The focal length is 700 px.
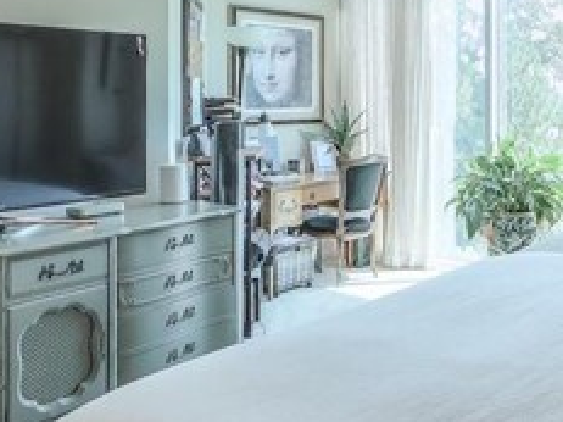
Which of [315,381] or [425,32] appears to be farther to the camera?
[425,32]

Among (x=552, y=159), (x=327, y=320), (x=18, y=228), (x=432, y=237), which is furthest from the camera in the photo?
(x=432, y=237)

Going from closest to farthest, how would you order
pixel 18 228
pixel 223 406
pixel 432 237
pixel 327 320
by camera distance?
pixel 223 406 < pixel 327 320 < pixel 18 228 < pixel 432 237

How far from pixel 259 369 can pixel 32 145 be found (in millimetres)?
1967

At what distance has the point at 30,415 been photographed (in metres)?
2.98

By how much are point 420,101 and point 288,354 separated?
367cm

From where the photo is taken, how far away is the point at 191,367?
1.56 meters

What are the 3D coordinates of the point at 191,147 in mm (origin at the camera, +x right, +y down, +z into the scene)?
(-463, -371, 4143)

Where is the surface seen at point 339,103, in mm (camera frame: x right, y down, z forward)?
(470, -843, 5534)

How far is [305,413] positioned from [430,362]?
0.33 metres

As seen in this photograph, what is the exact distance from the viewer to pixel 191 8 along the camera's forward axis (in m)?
4.05

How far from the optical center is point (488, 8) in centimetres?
455

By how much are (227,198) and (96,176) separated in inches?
31.3

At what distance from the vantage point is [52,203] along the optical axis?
3195 millimetres

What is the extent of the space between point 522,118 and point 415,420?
12.2 feet

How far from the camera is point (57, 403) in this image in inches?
120

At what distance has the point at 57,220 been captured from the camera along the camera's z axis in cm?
318

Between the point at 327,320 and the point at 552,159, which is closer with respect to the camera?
the point at 327,320

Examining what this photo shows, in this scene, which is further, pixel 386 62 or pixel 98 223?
pixel 386 62

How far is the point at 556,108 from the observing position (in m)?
4.30

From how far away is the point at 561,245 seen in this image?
2.98m

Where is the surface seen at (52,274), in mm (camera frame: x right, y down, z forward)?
(-788, 202, 2933)

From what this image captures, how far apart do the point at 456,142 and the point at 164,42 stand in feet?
7.37
